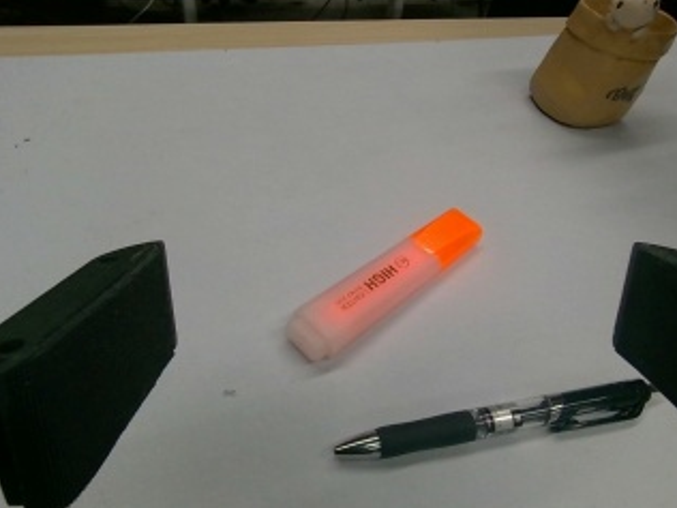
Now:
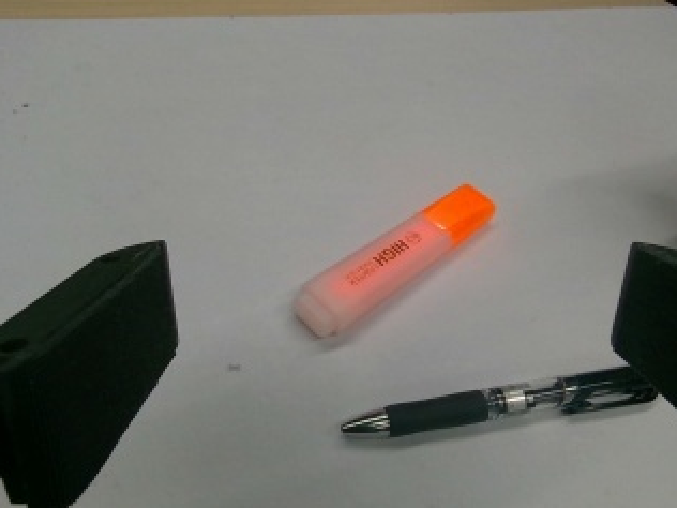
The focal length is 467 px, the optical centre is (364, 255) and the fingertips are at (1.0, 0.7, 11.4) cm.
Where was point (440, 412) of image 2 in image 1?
[429, 433]
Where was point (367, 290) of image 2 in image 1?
[358, 314]
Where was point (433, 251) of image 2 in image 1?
[422, 275]
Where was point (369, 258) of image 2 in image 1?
[359, 283]
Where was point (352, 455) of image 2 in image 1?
[344, 476]
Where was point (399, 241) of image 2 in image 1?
[389, 266]
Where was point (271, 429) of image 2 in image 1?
[265, 453]
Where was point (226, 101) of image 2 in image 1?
[220, 133]
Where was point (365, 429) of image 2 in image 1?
[358, 451]
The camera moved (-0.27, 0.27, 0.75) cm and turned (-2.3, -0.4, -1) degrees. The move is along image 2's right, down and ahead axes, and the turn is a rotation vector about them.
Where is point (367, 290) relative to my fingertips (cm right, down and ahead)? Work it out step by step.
Same point in image 1: (358, 314)
Lens distortion: small
Corrected for the turn = (358, 314) rotated by (2.3, 0.4, 1) degrees = (360, 295)
Parallax in x = 360 - 367 = -7 px, too small to triangulate
Depth by eye: about 19.3 cm
Right of the camera = (x - centre x) * depth / focal length = (367 - 364) * 19.3 / 467 = 0.1 cm
Down from the camera = (y - centre y) * depth / focal length = (290 - 255) * 19.3 / 467 = 1.4 cm
Offset = (right, down, depth) - fingertips = (0.1, 1.4, 19.3) - (1.0, 0.7, 11.4) = (-0.9, 0.7, 7.9) cm
Between the fingers? no
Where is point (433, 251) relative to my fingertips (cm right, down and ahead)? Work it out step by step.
Same point in image 1: (422, 275)
Lens distortion: small
Corrected for the turn = (422, 275) rotated by (2.3, 0.4, 1) degrees = (425, 257)
Parallax in x = 425 - 433 = -8 px, too small to triangulate
Depth by eye: about 21.7 cm
Right of the camera = (x - centre x) * depth / focal length = (433 - 364) * 21.7 / 467 = 3.2 cm
Down from the camera = (y - centre y) * depth / focal length = (251 - 255) * 21.7 / 467 = -0.2 cm
Offset = (right, down, depth) - fingertips = (3.2, -0.2, 21.7) - (1.0, 0.7, 11.4) = (2.2, -0.9, 10.3) cm
Between the fingers? no
